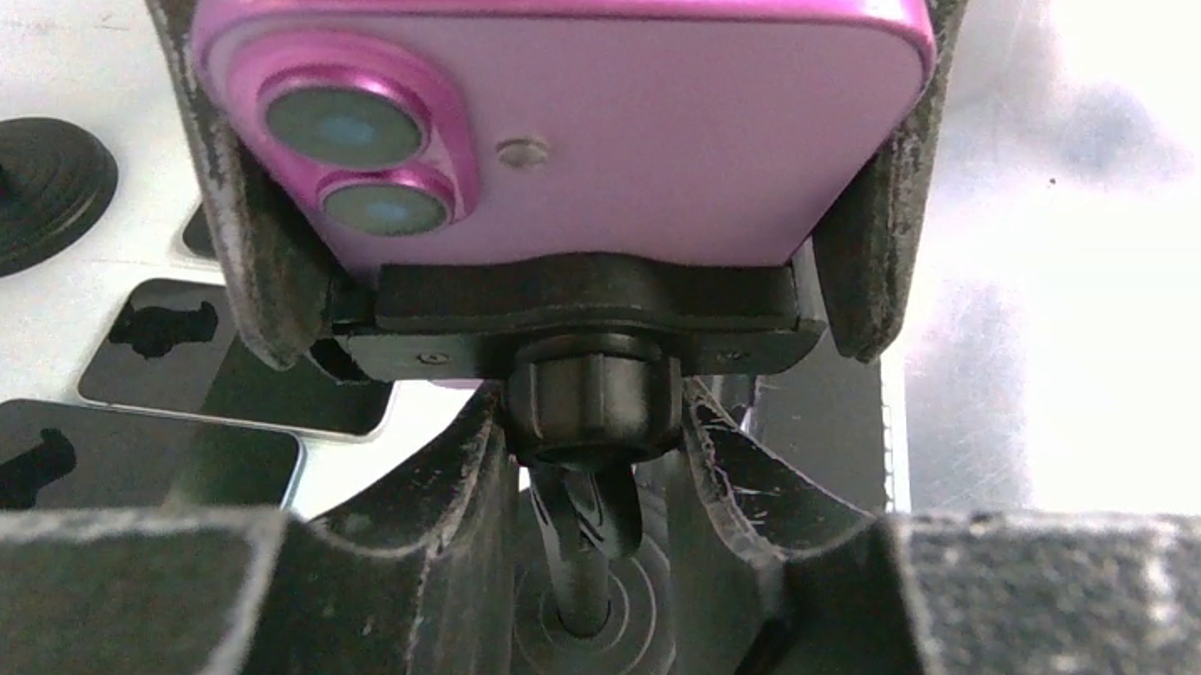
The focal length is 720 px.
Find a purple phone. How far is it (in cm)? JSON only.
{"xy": [501, 101], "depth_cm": 7.2}
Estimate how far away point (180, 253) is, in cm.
38.4
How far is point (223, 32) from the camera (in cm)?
6.3
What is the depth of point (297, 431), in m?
0.32
